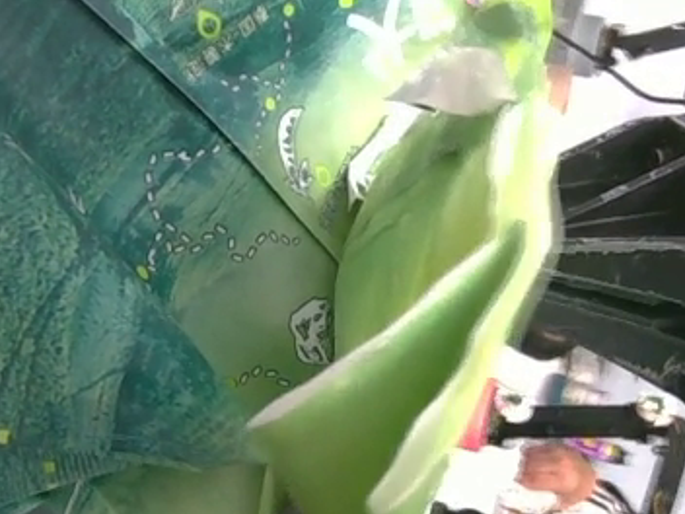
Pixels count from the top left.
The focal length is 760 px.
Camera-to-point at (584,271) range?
175 mm

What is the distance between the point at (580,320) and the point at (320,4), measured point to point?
95 mm

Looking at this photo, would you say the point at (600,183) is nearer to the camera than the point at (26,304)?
no

